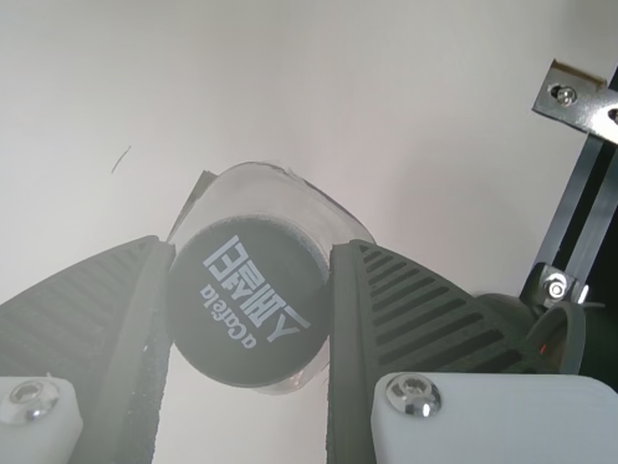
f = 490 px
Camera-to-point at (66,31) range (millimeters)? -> 335
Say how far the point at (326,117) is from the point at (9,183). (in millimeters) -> 227
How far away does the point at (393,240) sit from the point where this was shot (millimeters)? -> 320
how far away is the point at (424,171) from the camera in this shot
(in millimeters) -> 322
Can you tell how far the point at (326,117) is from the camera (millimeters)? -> 326
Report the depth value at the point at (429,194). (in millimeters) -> 321
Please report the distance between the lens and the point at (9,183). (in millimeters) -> 329
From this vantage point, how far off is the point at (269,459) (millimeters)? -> 313
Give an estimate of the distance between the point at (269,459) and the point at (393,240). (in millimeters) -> 160
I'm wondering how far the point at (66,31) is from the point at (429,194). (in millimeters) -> 282
